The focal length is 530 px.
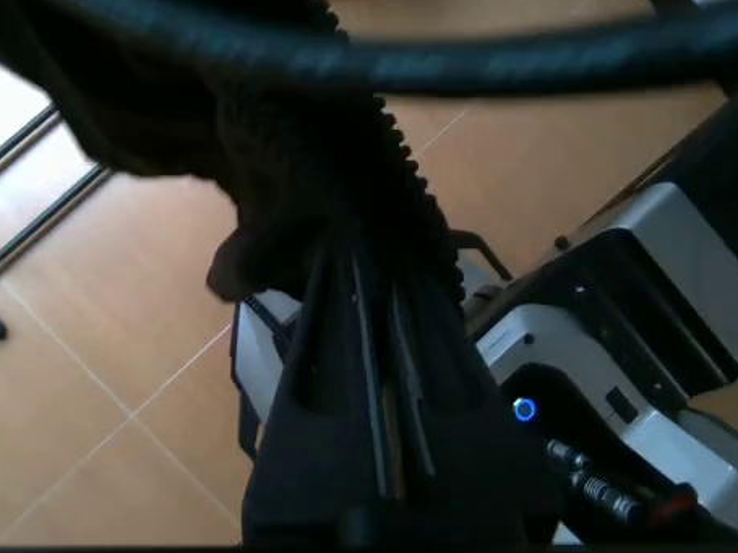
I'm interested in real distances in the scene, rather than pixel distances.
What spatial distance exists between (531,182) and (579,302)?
1.02 m

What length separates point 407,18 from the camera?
1.28 metres

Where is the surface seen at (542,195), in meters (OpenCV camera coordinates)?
(0.428, -0.202, 1.343)

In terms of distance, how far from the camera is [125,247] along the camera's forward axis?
3.663 feet

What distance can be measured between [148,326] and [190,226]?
0.24 metres

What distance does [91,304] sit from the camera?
109.9 cm

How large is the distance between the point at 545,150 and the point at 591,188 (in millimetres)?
157

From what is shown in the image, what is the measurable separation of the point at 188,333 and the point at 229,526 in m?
0.44

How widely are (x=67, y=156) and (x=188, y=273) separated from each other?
36.4 cm

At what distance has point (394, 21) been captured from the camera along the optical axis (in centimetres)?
127.6

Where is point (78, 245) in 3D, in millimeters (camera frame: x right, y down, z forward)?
(-629, -67, 1094)

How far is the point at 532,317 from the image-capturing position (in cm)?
36.1

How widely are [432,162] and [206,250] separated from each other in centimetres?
56.6

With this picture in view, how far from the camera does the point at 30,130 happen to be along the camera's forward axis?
3.513ft

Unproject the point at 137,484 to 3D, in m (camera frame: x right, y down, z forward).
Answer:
(-0.506, 0.453, 1.110)

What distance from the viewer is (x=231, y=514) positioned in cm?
115.0

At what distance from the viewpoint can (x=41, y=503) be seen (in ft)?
3.50

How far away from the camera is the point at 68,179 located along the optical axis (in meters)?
1.09
